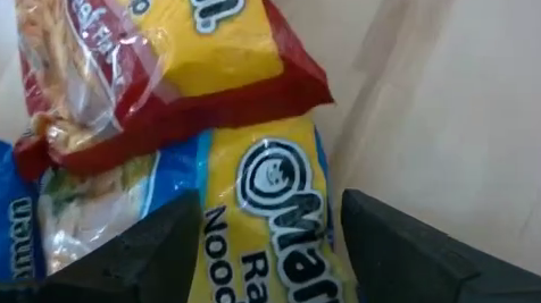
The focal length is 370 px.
(1) What left-right and up-down translation of the end effector aligns it with the red packet near x=156, y=35, leaving depth alone?
Options: 3.4 centimeters to the right, 4.7 centimeters down | 3.4 centimeters to the right, 4.7 centimeters up | 3.4 centimeters to the left, 4.7 centimeters down | 3.4 centimeters to the left, 4.7 centimeters up
Solution: 3.4 centimeters to the left, 4.7 centimeters up
(2) What left-right and up-down translation of the end effector aligns it with the blue-and-yellow noodle packet near x=268, y=240, leaving depth alone?
Solution: 0.2 centimeters to the left, 0.3 centimeters down
(3) What advance is still needed to bring the fingertips level with the red packet near x=156, y=35?
Solution: 1.6 centimeters
